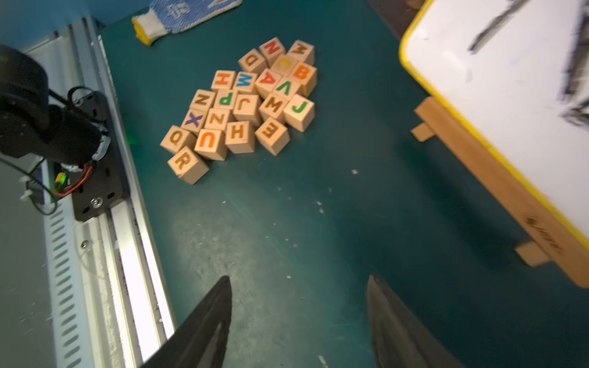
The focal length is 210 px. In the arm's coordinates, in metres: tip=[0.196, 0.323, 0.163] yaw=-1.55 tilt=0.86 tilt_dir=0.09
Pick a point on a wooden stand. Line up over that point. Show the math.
Wooden stand: at (526, 215)
Spot straight below the gripper: (309, 279)
Offset right in the picture ~ 0.200 m
Offset up in the picture ~ 0.053 m
Picture right, in the arm's axes = (cos(yaw), sin(yaw)) = (cos(-1.55), sin(-1.55)) = (0.021, -1.000)
Picture up, in the arm's axes = (-sin(yaw), cos(yaw)) = (1.000, 0.021)
Move = offset right * picture right + offset up * picture up = 0.200 * (0.021, -1.000) + 0.053 * (1.000, 0.021) = (0.057, -0.199) m
Goal = tip + move = (0.196, 0.323) + (0.057, -0.199) = (0.253, 0.124) m
Distance to move = sqrt(0.057**2 + (-0.199)**2) = 0.207 m
Lined up to begin with (within 0.02 m)? 0.207 >= 0.02, so no
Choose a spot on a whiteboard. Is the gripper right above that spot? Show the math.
Whiteboard: at (500, 87)
Spot straight below the gripper: (309, 279)
Offset right in the picture ~ 0.185 m
Offset up in the picture ~ 0.158 m
Picture right, in the arm's axes = (cos(yaw), sin(yaw)) = (cos(-1.55), sin(-1.55)) = (0.021, -1.000)
Picture up, in the arm's axes = (-sin(yaw), cos(yaw)) = (1.000, 0.021)
Move = offset right * picture right + offset up * picture up = 0.185 * (0.021, -1.000) + 0.158 * (1.000, 0.021) = (0.162, -0.182) m
Goal = tip + move = (0.196, 0.323) + (0.162, -0.182) = (0.358, 0.141) m
Distance to move = sqrt(0.162**2 + (-0.182)**2) = 0.244 m
Lined up (within 0.02 m)? 0.244 >= 0.02, so no
